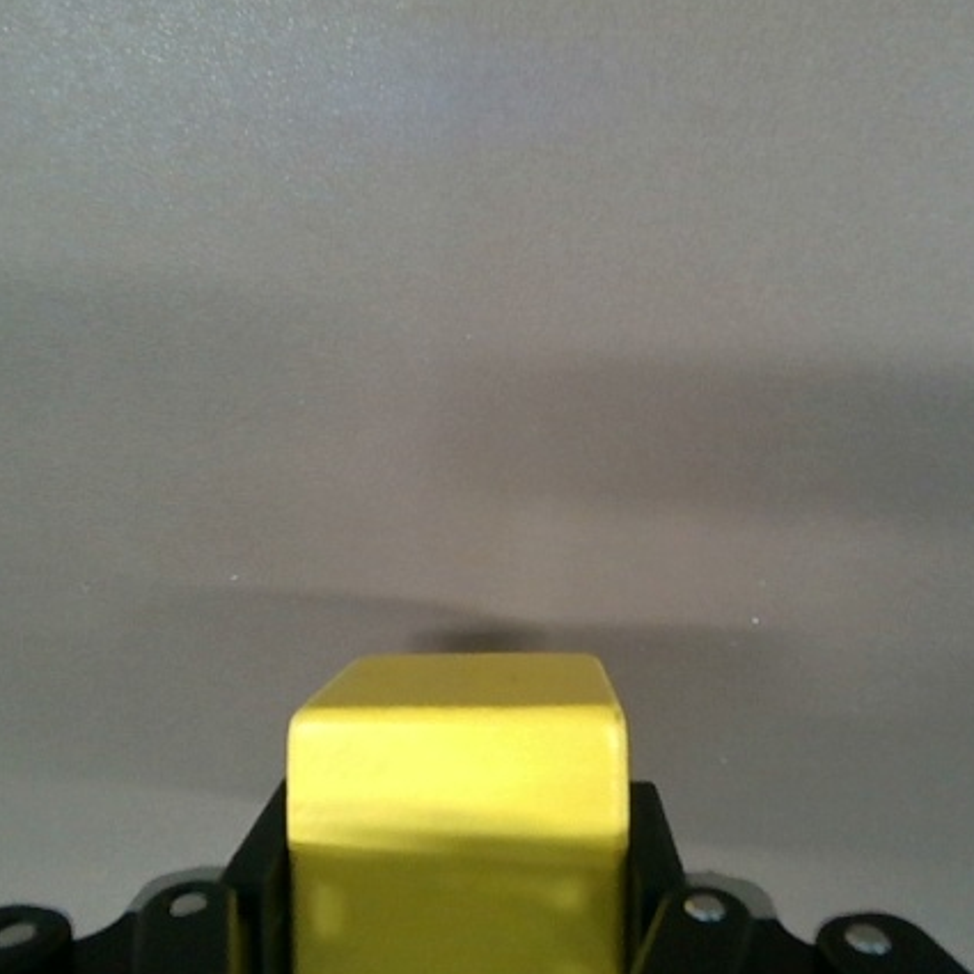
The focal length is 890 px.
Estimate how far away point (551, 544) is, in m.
0.187
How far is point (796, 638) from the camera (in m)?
0.191
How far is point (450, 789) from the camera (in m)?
0.128
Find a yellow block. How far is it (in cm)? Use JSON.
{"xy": [459, 780], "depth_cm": 12.8}
